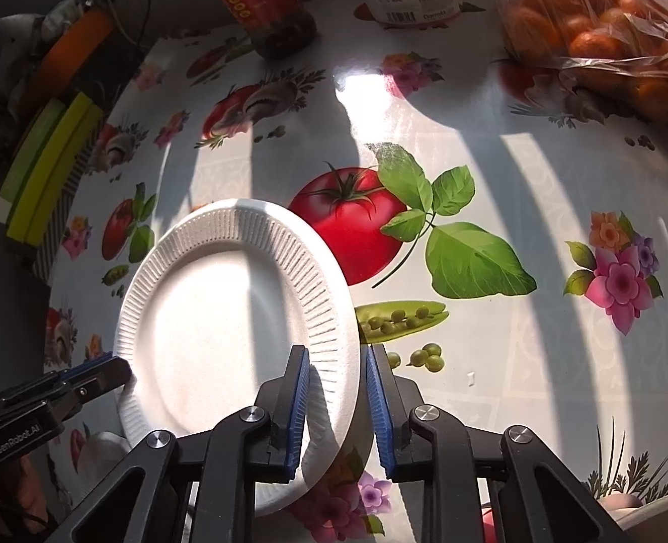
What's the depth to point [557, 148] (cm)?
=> About 12.3cm
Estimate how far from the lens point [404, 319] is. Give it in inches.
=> About 5.1in
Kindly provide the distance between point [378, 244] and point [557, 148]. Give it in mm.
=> About 113mm
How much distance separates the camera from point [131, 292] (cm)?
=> About 18.4cm
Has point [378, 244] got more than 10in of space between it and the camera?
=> Nope
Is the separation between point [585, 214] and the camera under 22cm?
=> Yep
